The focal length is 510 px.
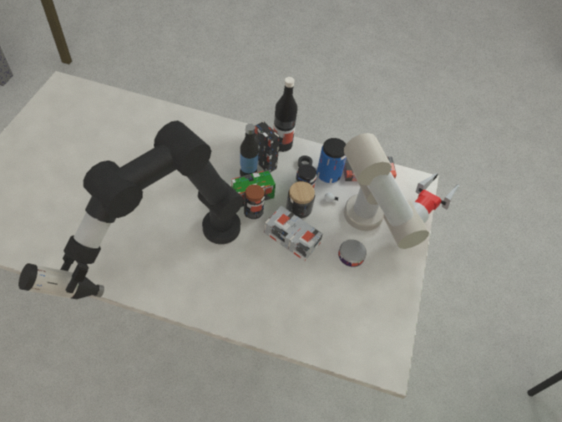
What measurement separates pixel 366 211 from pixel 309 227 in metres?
0.194

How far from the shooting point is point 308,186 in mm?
1629

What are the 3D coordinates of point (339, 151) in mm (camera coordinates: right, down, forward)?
(192, -195, 1657)

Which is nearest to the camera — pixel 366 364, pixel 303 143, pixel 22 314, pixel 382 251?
pixel 366 364

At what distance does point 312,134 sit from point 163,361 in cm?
151.2

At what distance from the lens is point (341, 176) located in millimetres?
1777

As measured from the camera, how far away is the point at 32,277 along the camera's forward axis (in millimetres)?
1116

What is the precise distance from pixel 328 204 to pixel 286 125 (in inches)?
11.93

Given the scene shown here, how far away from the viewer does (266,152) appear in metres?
1.694

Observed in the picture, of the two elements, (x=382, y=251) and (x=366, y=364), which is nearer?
(x=366, y=364)

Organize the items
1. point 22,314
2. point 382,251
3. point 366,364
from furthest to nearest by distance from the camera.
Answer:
point 22,314, point 382,251, point 366,364

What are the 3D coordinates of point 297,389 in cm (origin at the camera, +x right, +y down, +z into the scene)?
(7.0, 74.4, 211.6)

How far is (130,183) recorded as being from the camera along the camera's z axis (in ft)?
3.724

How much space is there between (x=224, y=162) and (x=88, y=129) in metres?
0.508

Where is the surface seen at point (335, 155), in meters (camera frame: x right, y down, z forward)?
(0.177, -0.180, 1.647)

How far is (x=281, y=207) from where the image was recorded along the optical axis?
63.66 inches

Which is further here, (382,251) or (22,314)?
(22,314)

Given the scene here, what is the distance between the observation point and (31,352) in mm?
2121

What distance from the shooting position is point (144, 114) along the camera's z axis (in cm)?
188.8

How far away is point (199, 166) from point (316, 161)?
27.35 inches

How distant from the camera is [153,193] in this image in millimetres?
1685

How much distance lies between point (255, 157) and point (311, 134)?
53.05 inches
